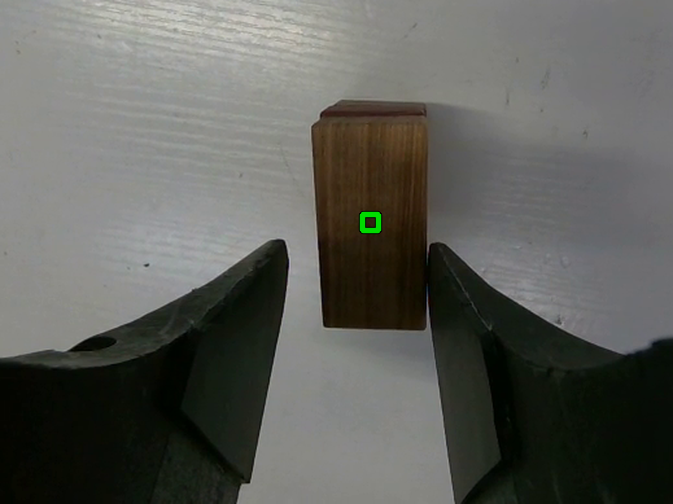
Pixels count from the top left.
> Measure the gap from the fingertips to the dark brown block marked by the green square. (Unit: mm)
15
